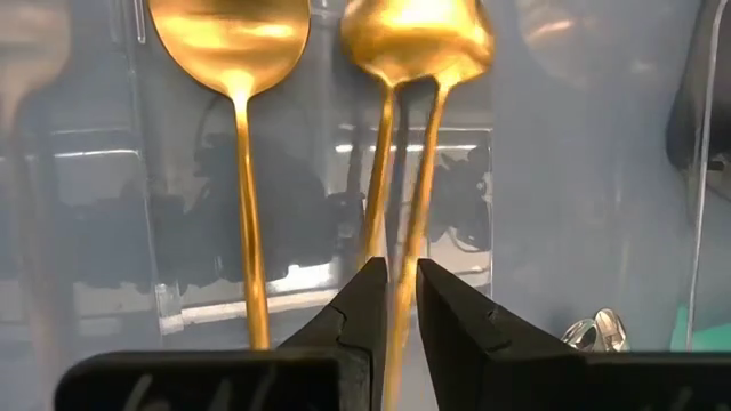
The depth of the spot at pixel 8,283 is 11.9 centimetres.
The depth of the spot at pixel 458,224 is 17.4 centimetres.
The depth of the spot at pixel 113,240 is 12.7 centimetres.
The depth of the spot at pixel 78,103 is 11.9 centimetres.
